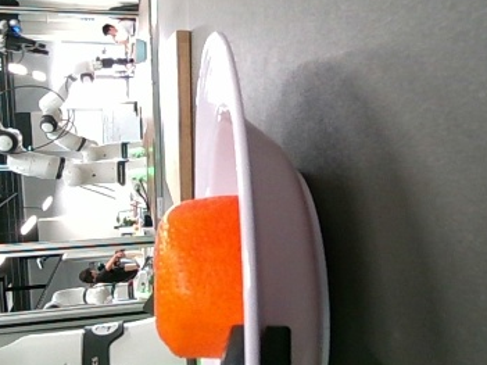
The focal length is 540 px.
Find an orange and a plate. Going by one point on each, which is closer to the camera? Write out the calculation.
Orange: pixel (199, 264), depth ≈ 18.7 cm
Plate: pixel (239, 163), depth ≈ 15.7 cm
Compare the depths: 15.7 < 18.7
Closer to the camera: plate
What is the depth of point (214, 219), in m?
0.197
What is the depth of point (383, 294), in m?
0.156
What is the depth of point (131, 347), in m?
0.737
